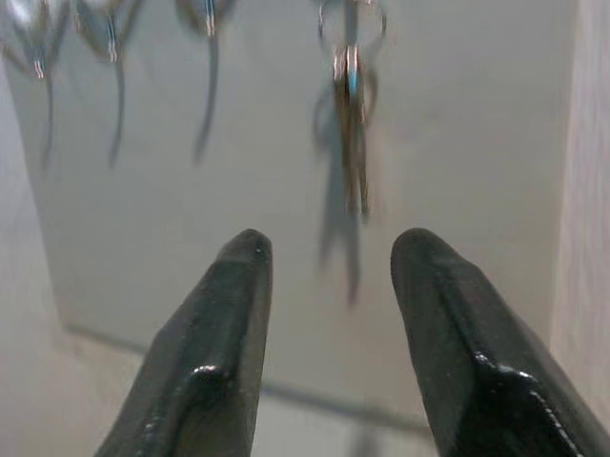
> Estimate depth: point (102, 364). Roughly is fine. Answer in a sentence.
It's roughly 0.24 metres from the lens.
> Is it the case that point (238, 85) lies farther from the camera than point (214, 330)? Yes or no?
yes
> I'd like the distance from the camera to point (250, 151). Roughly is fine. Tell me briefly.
Around 0.15 metres.
